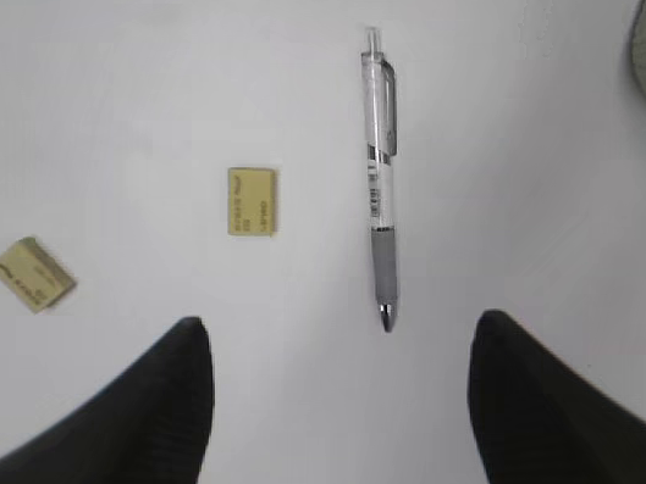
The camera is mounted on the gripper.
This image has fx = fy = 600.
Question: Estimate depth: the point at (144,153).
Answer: Roughly 29.3 cm.

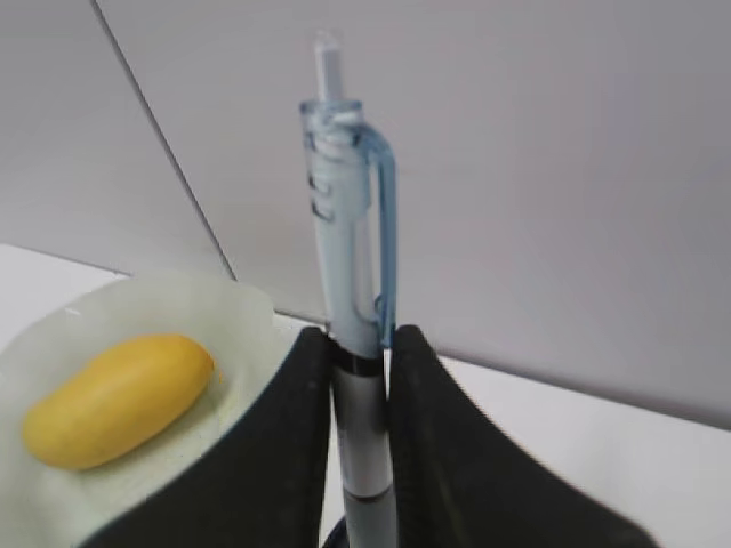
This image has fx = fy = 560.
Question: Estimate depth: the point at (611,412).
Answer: Roughly 31.9 cm.

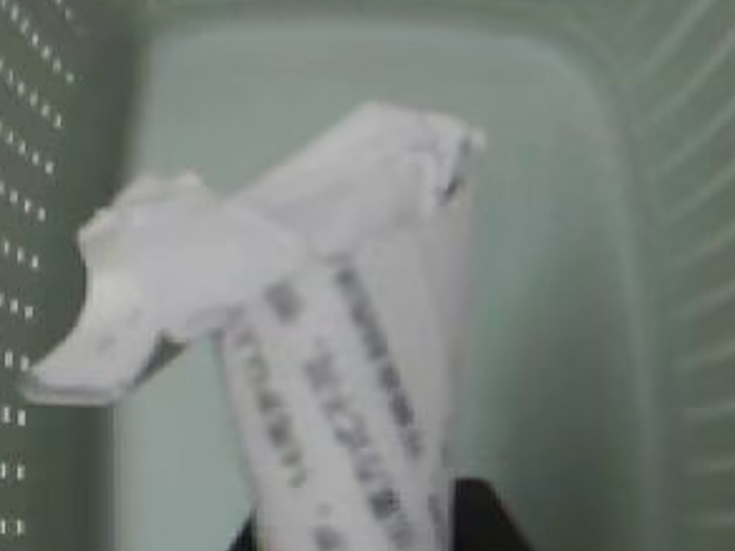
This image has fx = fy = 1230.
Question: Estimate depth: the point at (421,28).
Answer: Roughly 25.7 cm.

